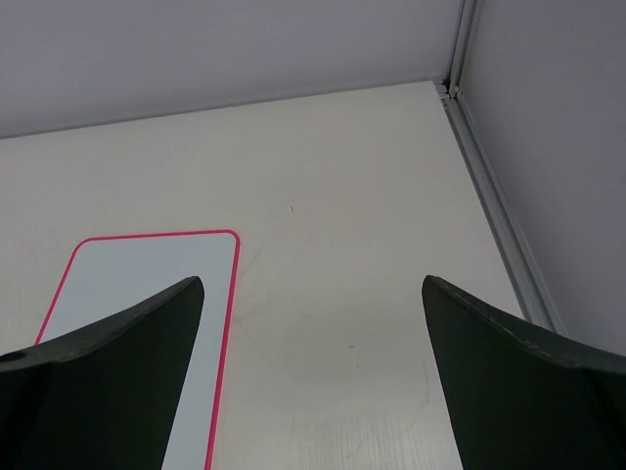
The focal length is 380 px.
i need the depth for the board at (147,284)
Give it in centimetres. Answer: It's about 56.5 cm away.
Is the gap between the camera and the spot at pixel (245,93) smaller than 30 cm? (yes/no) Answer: No
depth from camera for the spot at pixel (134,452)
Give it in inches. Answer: Its depth is about 3.8 in.
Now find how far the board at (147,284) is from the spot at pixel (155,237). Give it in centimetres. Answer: They're about 8.6 cm apart.
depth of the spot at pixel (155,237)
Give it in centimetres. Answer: Somewhere near 61.4 cm.
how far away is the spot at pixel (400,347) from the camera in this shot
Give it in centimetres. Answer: Close to 47.5 cm.
